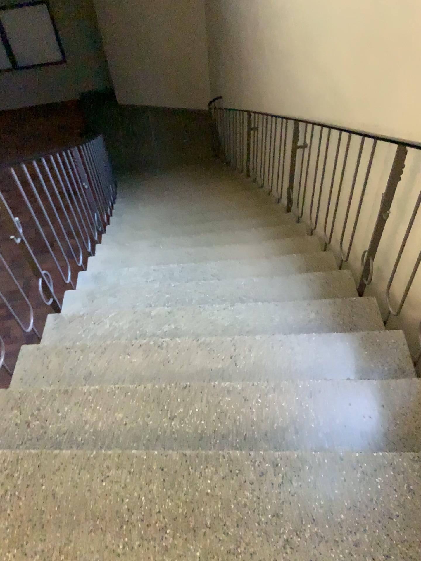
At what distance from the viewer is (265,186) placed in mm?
4855

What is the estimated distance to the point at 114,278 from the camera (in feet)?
9.27

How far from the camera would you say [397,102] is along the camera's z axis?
218 centimetres

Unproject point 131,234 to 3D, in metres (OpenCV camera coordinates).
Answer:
(-0.63, -0.32, 3.75)

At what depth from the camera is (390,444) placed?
4.85 feet

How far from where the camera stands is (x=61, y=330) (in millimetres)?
2223

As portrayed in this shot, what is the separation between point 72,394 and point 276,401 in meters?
0.75

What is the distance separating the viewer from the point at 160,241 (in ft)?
11.7

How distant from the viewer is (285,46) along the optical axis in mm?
3717

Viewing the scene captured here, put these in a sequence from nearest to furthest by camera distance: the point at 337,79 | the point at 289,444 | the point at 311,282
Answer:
the point at 289,444
the point at 311,282
the point at 337,79

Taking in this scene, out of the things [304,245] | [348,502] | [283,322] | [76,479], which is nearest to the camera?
[348,502]

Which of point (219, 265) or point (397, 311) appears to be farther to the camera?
point (219, 265)

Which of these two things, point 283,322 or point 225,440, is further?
point 283,322

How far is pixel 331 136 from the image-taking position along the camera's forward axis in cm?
297

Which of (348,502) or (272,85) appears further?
(272,85)

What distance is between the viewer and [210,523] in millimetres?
1220

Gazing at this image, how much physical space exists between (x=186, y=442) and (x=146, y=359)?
0.53 m

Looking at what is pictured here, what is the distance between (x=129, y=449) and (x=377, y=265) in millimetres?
1468

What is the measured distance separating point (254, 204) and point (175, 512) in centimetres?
359

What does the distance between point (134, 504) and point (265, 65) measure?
13.3ft

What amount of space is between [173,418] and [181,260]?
1622 millimetres

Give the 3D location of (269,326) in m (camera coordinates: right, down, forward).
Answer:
(0.28, 0.24, 2.17)

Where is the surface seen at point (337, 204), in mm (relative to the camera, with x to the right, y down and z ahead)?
(767, -424, 2795)
